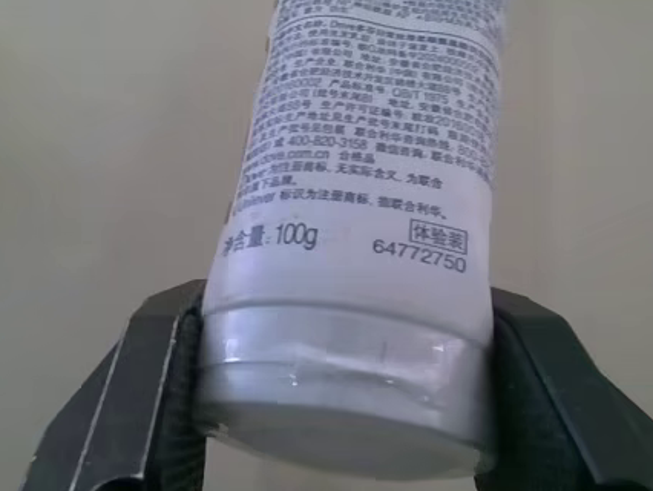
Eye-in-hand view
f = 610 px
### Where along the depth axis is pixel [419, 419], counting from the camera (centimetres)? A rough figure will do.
Approximately 7 cm

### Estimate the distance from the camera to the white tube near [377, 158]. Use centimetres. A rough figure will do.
Approximately 8 cm

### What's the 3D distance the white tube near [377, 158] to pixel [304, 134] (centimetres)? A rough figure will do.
Approximately 1 cm

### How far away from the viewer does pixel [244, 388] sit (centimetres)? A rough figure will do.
Approximately 7 cm

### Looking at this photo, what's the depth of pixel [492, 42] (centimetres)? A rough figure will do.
Approximately 11 cm

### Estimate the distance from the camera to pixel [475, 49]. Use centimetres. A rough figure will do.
Approximately 10 cm

